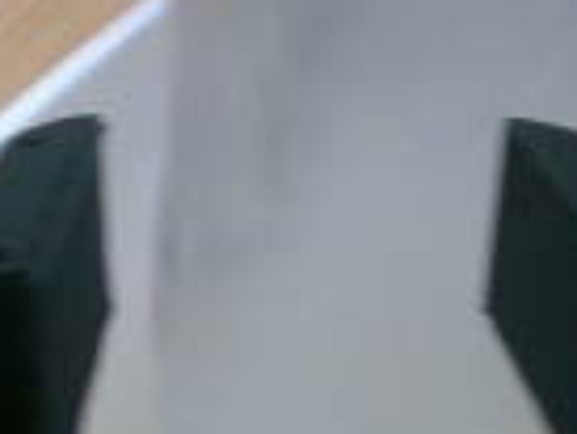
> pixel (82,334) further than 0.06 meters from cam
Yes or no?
Yes.
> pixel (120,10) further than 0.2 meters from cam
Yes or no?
Yes.
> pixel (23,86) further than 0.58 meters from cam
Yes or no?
No.
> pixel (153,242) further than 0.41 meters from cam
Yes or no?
No.
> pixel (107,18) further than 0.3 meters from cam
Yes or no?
Yes.
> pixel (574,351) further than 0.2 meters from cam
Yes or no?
No.
